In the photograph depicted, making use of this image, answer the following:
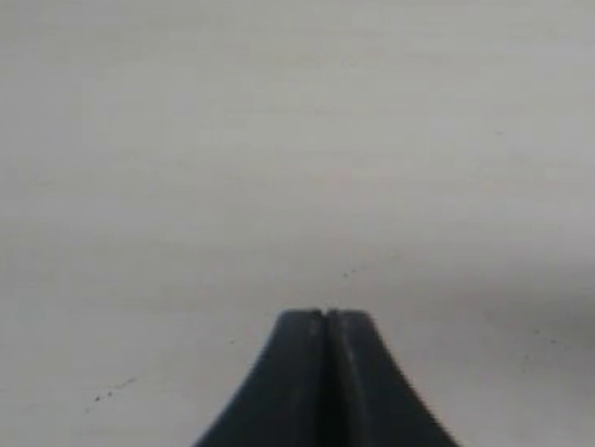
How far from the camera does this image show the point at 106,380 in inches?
13.35

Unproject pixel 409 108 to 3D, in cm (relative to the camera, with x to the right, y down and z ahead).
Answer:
(7.1, -7.3, 49.4)

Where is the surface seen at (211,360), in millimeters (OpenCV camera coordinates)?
(-36, 58, 344)

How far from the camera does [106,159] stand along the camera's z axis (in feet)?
1.509

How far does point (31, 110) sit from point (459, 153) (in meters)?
0.268

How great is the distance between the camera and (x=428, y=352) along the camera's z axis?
343 mm

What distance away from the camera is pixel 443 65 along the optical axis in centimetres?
53.6

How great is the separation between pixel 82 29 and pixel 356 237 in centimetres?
30.7

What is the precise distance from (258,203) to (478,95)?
0.174 m

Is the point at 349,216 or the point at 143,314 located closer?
the point at 143,314

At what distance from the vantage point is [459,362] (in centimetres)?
33.9

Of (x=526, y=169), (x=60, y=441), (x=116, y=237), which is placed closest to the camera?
(x=60, y=441)

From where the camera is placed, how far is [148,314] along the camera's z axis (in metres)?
0.366

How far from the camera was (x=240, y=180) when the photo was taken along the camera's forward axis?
0.440m

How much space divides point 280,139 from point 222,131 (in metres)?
0.037

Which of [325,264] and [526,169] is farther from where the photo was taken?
[526,169]

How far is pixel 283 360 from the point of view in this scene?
10.0 cm

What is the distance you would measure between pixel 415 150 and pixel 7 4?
0.367 m

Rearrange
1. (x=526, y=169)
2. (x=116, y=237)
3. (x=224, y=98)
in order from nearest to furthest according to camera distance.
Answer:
(x=116, y=237), (x=526, y=169), (x=224, y=98)

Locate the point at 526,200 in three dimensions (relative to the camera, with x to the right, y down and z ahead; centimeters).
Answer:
(12.3, -1.3, 42.1)

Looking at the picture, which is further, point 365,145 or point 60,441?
point 365,145

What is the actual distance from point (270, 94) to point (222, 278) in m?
0.172

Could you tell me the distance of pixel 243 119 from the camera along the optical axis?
1.604ft
